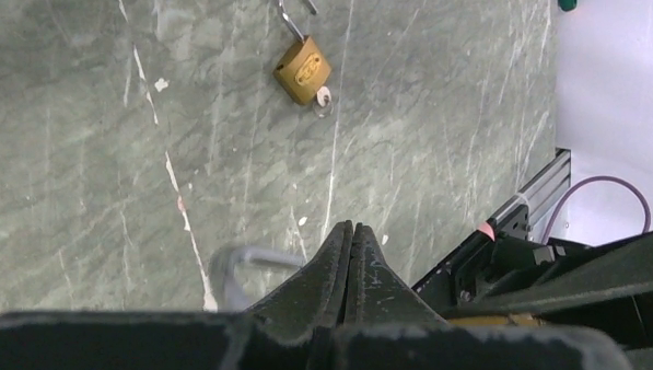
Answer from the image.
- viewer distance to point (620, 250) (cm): 17.6
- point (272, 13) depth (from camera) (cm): 30.9
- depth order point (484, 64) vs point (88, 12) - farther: point (484, 64)
